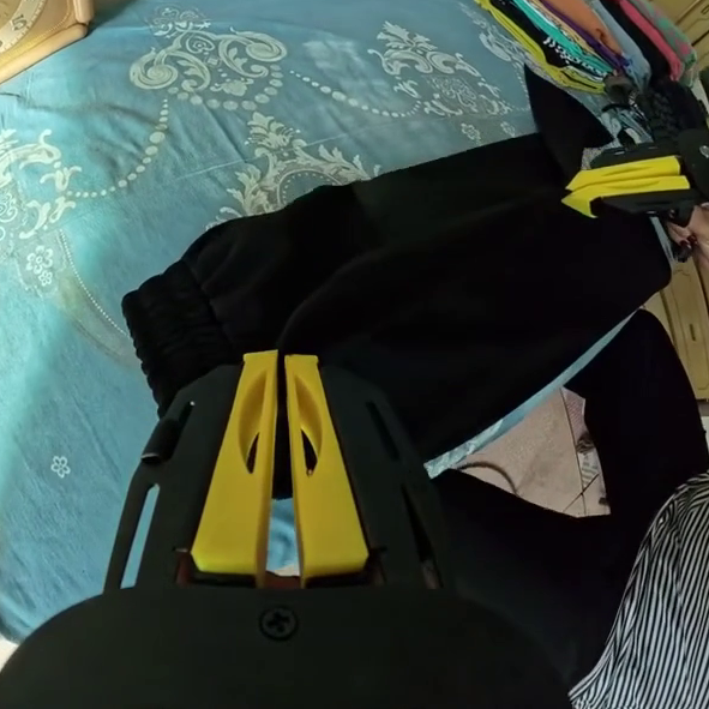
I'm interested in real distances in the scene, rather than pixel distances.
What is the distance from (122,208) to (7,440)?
0.389 m

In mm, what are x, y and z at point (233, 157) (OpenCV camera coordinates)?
(-178, -316, 461)

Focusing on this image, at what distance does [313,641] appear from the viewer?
0.143 feet

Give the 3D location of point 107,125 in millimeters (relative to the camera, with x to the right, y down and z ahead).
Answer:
(-399, -409, 396)

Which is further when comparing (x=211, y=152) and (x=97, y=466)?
(x=211, y=152)

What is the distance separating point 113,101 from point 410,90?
0.595 meters

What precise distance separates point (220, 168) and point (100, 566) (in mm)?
620

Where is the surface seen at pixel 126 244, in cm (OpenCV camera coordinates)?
(-31.7, -16.4, 39.3)

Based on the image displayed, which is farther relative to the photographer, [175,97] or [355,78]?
[355,78]

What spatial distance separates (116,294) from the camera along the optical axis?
38.1 centimetres

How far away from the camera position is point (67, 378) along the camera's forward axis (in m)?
0.341

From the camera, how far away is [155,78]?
432mm

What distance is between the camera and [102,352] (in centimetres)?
36.3

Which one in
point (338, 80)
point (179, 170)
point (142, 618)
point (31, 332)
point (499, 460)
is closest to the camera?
point (142, 618)

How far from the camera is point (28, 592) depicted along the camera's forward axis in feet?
0.851

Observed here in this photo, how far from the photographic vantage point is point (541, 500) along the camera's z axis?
4.920 ft

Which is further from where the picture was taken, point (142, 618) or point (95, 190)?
point (95, 190)

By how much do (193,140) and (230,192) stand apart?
0.125 meters

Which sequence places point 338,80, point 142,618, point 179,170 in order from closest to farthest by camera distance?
point 142,618
point 179,170
point 338,80

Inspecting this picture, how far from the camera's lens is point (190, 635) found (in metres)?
0.039

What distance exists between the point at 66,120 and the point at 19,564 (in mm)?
763

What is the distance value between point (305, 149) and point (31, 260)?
47.6cm

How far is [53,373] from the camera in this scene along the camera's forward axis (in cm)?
33.4
